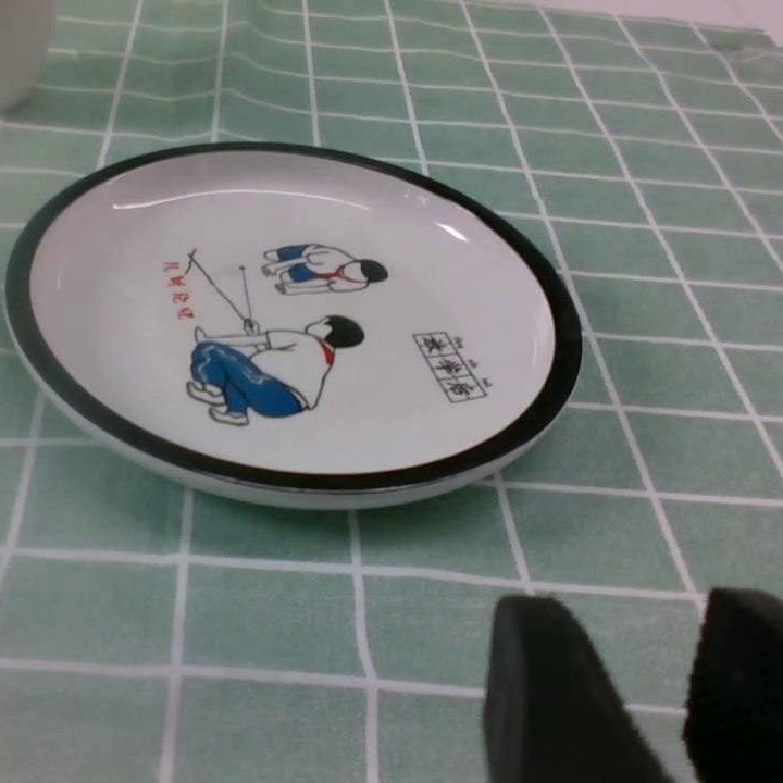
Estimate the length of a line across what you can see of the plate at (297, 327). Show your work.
Physical span ~ 19.0 cm
Opposite edges: (5, 289), (579, 363)
Span in pixels = sqrt((579 - 5)**2 + (363 - 289)**2) = 579 px
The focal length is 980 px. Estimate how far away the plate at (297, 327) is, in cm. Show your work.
Depth = focal length * physical span / span in pixels = 980 * 19.0 / 579 = 32.2 cm
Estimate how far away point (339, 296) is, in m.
0.365
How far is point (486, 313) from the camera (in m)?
0.360
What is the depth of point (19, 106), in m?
0.453
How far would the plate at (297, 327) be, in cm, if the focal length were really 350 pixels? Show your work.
Depth = focal length * physical span / span in pixels = 350 * 19.0 / 579 = 11.5 cm
